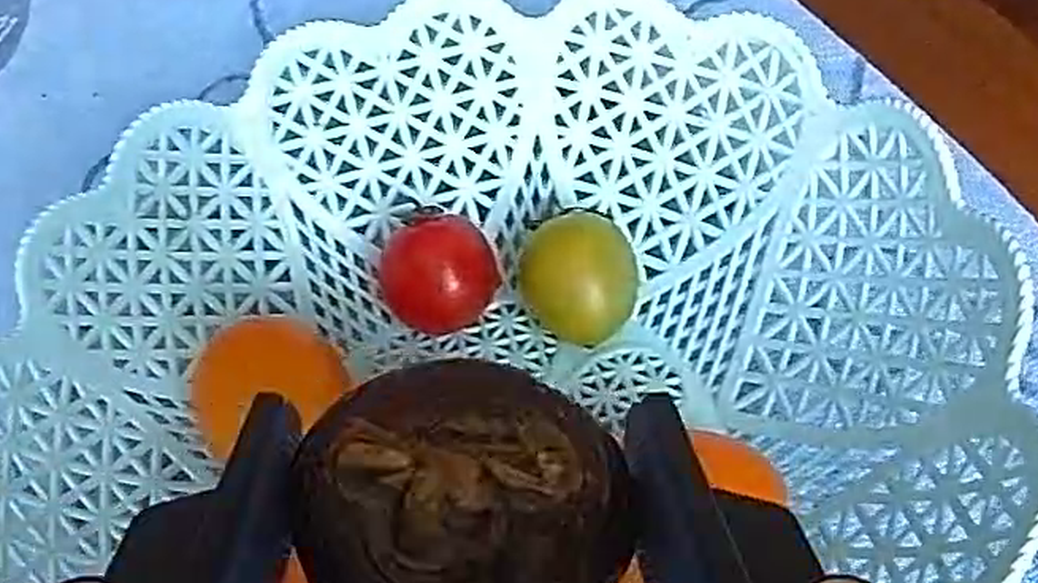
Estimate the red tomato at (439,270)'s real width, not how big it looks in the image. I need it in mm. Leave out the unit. 30
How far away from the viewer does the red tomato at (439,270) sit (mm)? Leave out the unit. 230
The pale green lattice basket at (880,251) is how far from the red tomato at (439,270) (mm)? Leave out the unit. 101
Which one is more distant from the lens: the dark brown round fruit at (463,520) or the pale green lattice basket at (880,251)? pale green lattice basket
